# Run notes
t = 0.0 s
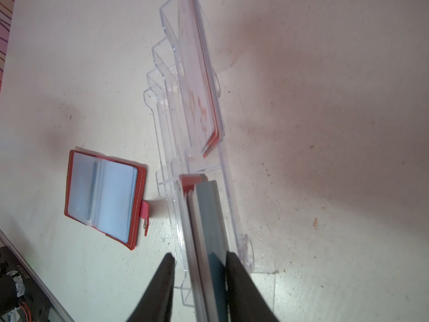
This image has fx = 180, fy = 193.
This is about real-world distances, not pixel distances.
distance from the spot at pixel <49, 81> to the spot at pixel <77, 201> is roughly 231 millimeters
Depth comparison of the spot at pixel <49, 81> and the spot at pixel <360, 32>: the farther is the spot at pixel <49, 81>.
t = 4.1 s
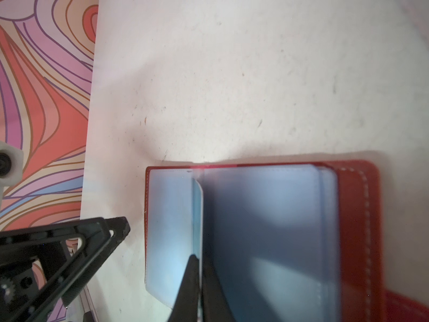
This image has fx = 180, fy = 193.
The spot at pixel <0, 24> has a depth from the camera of 319 millimeters.
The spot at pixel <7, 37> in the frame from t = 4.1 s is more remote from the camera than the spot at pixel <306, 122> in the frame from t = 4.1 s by 245 millimeters.
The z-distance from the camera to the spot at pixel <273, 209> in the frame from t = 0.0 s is 177 millimeters.
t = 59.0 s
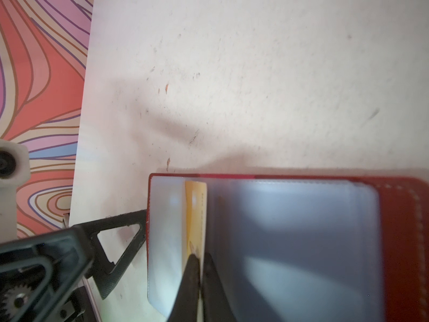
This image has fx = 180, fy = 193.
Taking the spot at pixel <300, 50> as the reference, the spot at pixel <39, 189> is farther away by 278 millimeters.
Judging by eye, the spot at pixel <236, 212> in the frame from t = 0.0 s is 187 millimeters from the camera.
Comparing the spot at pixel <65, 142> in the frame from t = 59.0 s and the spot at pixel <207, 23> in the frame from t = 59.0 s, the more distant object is the spot at pixel <65, 142> in the frame from t = 59.0 s.
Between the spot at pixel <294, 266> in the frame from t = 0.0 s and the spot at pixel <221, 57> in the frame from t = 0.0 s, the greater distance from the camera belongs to the spot at pixel <221, 57> in the frame from t = 0.0 s.
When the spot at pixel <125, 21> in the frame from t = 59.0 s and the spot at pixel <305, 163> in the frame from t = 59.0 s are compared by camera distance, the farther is the spot at pixel <125, 21> in the frame from t = 59.0 s.
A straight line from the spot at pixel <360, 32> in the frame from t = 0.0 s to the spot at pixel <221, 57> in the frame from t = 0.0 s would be 117 millimeters long.
